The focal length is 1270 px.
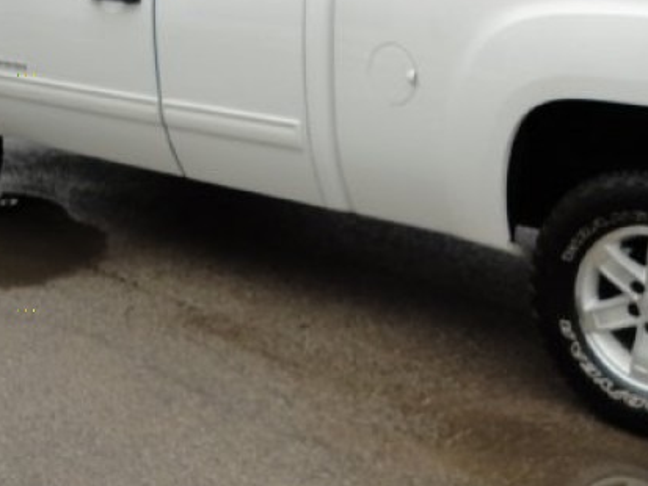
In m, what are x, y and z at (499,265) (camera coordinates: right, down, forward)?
(0.73, 0.10, 5.32)

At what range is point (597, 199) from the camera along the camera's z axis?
11.9ft

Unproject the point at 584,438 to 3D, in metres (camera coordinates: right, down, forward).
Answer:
(0.78, 0.58, 3.80)

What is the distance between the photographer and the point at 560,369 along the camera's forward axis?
3.92m

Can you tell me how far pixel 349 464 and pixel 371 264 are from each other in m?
1.73

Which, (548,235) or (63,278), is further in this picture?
(63,278)

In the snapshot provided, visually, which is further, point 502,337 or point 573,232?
point 502,337

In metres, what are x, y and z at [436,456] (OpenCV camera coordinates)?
(0.33, 0.62, 3.75)

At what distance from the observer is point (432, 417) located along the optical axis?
399cm

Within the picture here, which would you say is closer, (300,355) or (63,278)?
(300,355)

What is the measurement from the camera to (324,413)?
406 cm

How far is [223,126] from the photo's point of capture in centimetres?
461

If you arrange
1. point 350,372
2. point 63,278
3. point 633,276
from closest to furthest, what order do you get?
point 633,276 < point 350,372 < point 63,278

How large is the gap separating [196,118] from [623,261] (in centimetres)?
176

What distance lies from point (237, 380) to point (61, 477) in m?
0.73

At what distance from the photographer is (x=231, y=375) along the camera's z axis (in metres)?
4.35

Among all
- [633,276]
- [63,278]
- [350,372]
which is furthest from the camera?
[63,278]

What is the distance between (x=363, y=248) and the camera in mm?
5553

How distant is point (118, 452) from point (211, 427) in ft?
0.92

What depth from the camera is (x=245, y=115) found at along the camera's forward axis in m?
4.50

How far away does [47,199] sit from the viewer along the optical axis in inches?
251

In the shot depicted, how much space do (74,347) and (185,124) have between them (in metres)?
0.87

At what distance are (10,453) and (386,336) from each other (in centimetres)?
135
